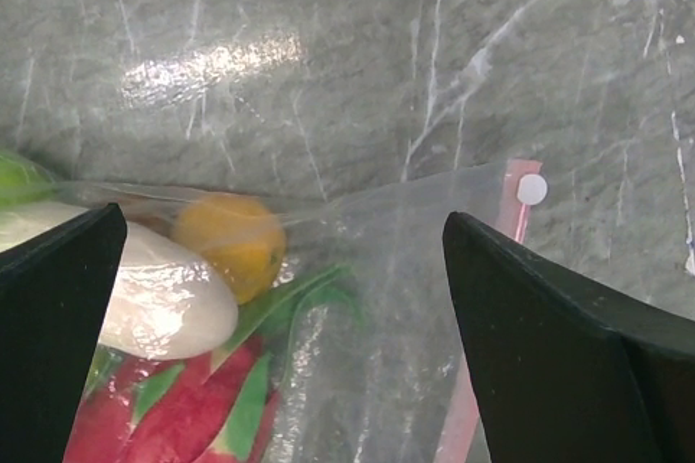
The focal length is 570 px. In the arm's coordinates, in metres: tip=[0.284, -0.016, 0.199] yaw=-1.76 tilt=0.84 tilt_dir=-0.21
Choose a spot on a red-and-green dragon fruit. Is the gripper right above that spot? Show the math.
Red-and-green dragon fruit: pixel (166, 429)
Going straight down, the gripper lands at: (289, 171)
Error right in the picture ≈ -0.054 m
Error up in the picture ≈ -0.114 m
Picture right, in the arm's axes = (cos(yaw), sin(yaw)) = (cos(-1.76), sin(-1.76)) = (-0.188, -0.982)
Picture up, in the arm's axes = (-sin(yaw), cos(yaw)) = (0.982, -0.188)
Move = error right × picture right + error up × picture up = -0.054 × (-0.188, -0.982) + (-0.114) × (0.982, -0.188) = (-0.102, 0.074) m
Target = tip + move = (0.284, -0.016) + (-0.102, 0.074) = (0.182, 0.058) m
Distance to move = √((-0.102)² + 0.074²) = 0.126 m
Lined up (within 0.02 m)? 0.126 ≥ 0.02, so no
